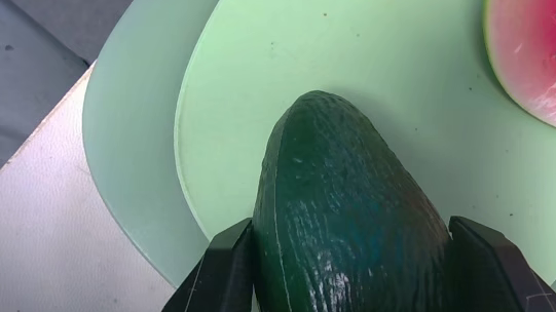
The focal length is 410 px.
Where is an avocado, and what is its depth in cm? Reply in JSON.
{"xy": [349, 259], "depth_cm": 9.7}
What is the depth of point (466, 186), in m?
0.154
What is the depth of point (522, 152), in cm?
15.9
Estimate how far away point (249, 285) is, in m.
0.114
